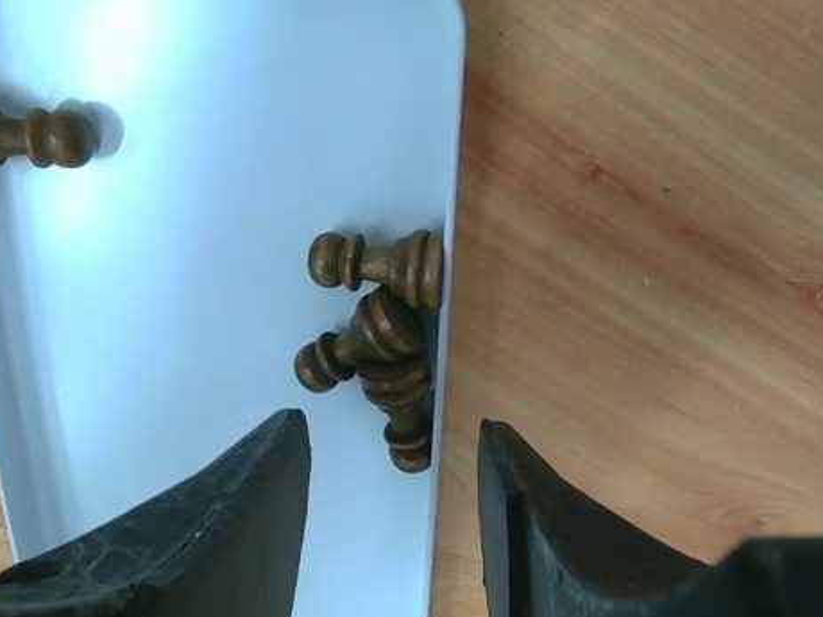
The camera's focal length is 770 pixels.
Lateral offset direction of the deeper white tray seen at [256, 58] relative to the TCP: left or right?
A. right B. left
B. left
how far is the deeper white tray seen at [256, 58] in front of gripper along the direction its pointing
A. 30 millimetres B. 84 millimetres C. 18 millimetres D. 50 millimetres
D. 50 millimetres
